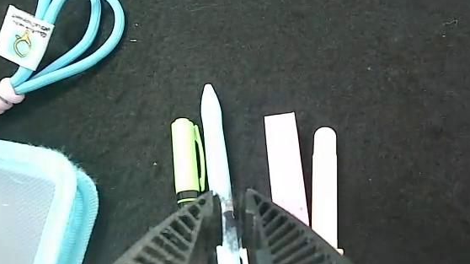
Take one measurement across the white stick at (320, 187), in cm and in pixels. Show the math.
Physical size: about 1.3 cm
Edge pixels: (311, 187), (336, 187)
Apparent size = 336 - 311 = 25 px
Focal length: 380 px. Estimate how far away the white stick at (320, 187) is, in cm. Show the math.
Distance from the camera = focal length * physical size / apparent size = 380 * 1.3 / 25 = 19.8 cm
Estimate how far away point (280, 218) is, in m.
0.119
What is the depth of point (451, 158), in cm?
19.5
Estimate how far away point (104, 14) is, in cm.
24.8
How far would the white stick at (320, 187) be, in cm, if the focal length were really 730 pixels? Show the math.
Distance from the camera = focal length * physical size / apparent size = 730 * 1.3 / 25 = 38.0 cm
